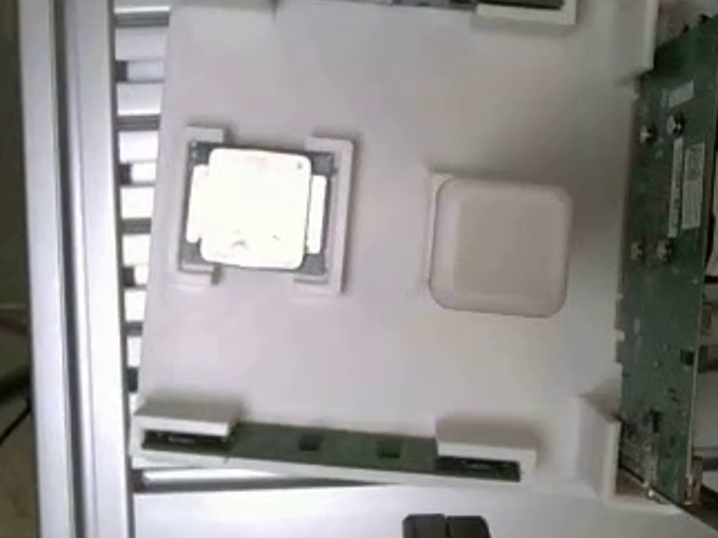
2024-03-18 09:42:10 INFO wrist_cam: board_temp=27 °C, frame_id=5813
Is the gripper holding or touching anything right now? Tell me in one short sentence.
The gripper doesn't appear to be holding or touching anything.
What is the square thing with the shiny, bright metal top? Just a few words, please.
A computer processor (CPU)
The larger green expansion card at <676, 247> is less than 0.1 metres from camera, true? Answer yes or no.
no
how far away is point <643, 323> from the larger green expansion card at <676, 247>
Round it. Use a full sentence.
The distance separating the larger green expansion card at <676, 247> and point <643, 323> is roughly 0.03 metres.
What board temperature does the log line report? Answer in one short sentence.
The log line reports a board temperature of 27 °C.
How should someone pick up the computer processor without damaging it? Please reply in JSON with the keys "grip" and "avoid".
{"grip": "hold it by its edges", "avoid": "touching the contacts on the underside, static discharge and dropping it"}
How far do you reckon the flat white plastic tray at <405, 114> is from the square silver processor chip at <254, 210>? Round it. Use a full sentence.
A straight line from the flat white plastic tray at <405, 114> to the square silver processor chip at <254, 210> would be 0.07 metres long.
